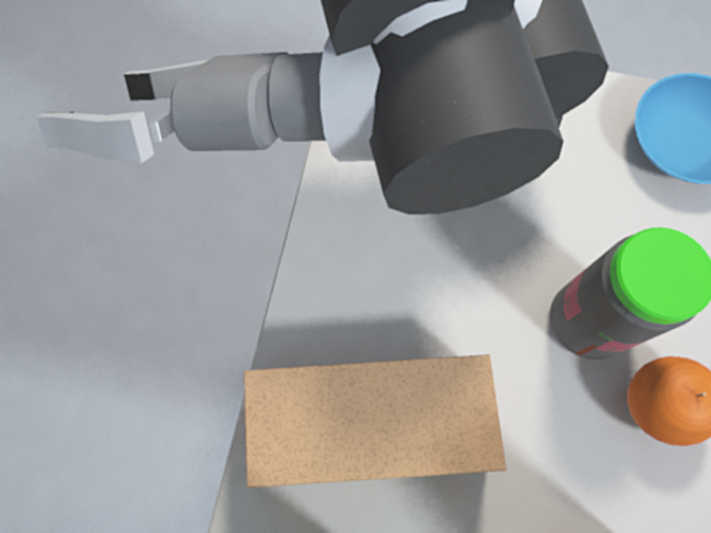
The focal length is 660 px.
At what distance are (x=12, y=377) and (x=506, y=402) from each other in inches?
42.49

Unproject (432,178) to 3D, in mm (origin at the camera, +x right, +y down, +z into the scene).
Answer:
(45, -52, 392)

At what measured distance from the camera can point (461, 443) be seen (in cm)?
48.4

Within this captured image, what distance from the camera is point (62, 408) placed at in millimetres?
1259

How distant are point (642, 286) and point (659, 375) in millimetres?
111

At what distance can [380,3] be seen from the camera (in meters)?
0.361

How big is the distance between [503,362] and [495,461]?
4.33 inches

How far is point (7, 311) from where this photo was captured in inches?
51.70

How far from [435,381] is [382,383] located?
0.130ft

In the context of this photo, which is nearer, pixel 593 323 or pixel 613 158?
pixel 593 323

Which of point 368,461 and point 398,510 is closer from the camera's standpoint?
point 368,461

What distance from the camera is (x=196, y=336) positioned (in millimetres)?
1309

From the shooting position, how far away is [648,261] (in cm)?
44.8

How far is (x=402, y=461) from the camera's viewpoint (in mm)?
479

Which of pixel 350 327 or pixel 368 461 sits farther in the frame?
pixel 350 327

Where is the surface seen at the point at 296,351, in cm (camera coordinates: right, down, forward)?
(-5.1, 7.3, 56.8)

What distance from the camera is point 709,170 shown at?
0.621 metres
